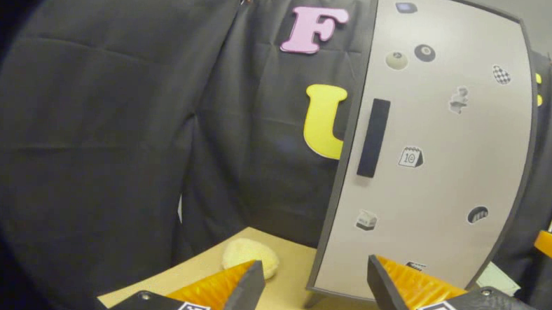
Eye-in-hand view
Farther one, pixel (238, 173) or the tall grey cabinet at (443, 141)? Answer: pixel (238, 173)
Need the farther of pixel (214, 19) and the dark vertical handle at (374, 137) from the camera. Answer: pixel (214, 19)
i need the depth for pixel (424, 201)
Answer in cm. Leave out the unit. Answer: 31.6
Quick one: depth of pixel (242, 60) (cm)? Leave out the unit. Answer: 98.1
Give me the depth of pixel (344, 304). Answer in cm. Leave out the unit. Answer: 50.1
